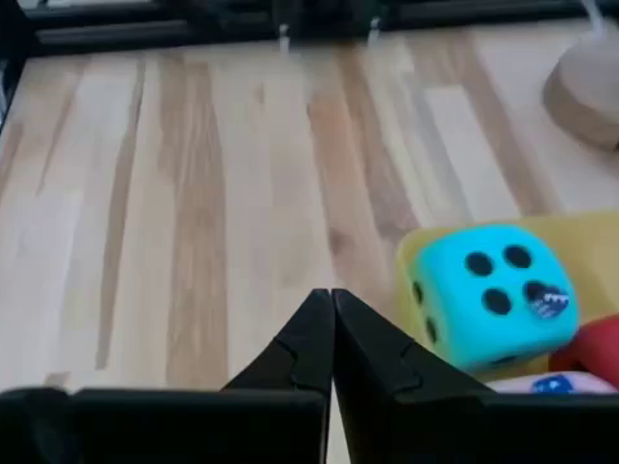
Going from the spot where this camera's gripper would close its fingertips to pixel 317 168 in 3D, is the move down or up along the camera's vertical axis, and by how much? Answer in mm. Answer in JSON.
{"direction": "up", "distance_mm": 82}

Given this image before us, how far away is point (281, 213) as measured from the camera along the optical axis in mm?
385

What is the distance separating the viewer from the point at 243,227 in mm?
377

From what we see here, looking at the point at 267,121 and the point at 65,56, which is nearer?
the point at 267,121

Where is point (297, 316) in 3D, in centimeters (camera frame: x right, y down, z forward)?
(-0.3, 1.7, 8.7)

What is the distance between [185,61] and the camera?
19.92 inches

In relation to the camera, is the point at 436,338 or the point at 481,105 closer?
the point at 436,338

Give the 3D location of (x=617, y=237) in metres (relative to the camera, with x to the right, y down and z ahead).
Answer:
(0.267, 0.005, 0.374)

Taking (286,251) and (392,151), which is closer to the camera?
(286,251)

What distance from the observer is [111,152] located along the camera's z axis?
0.424 metres

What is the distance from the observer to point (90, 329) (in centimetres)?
32.2

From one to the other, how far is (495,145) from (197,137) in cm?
30.5

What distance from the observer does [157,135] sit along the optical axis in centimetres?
43.7

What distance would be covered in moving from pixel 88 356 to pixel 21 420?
0.321m

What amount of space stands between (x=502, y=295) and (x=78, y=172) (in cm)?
39.0

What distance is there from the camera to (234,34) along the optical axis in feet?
1.680

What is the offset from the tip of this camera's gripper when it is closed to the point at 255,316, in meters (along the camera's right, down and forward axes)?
(-0.049, 0.047, 0.222)

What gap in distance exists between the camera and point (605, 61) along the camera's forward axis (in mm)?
458

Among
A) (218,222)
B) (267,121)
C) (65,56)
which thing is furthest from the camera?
(65,56)

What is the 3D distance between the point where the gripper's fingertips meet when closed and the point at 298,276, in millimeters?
243

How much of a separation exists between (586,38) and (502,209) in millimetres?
310

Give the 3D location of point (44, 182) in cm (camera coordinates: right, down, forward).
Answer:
(-26.0, -4.9, 40.2)

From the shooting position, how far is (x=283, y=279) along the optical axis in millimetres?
349

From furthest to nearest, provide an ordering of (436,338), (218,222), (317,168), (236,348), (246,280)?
(317,168) > (218,222) > (246,280) > (236,348) > (436,338)

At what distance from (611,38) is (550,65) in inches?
3.74

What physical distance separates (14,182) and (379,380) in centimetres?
45.7

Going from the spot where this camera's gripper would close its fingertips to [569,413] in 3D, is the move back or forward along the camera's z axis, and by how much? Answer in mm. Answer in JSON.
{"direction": "back", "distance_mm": 73}
